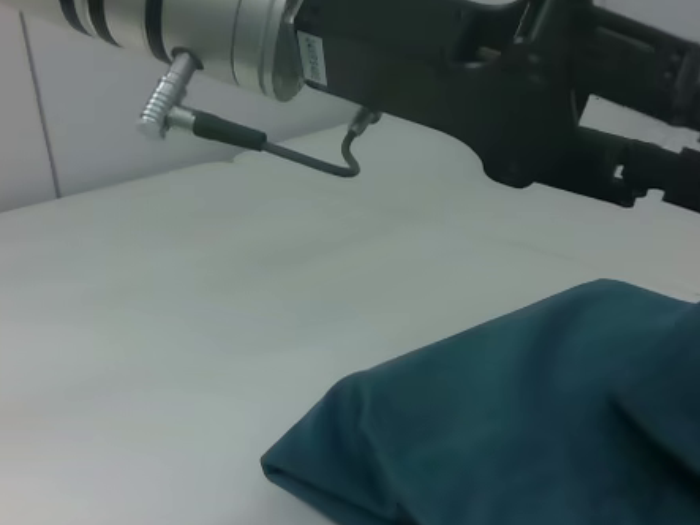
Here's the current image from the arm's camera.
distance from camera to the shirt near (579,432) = 44.7 centimeters
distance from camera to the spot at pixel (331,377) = 53.7 centimeters
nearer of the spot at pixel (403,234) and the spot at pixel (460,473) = the spot at pixel (460,473)
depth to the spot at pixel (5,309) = 67.4 centimeters
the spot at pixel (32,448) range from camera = 49.2 centimeters
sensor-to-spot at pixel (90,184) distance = 96.5 centimeters
